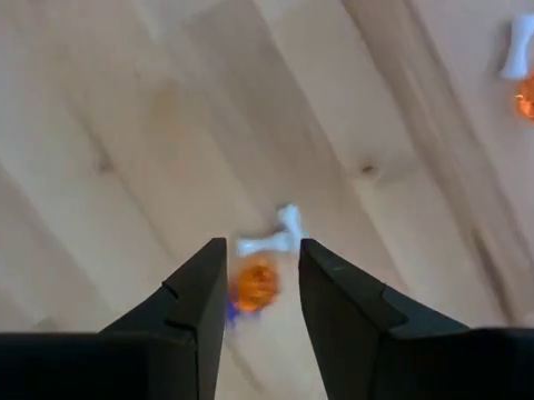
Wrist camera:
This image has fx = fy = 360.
The camera is separated from the white bone at (x=525, y=22) by 142 mm.
To line the gripper up with the white bone at (x=525, y=22), it needs to move 105 mm right.
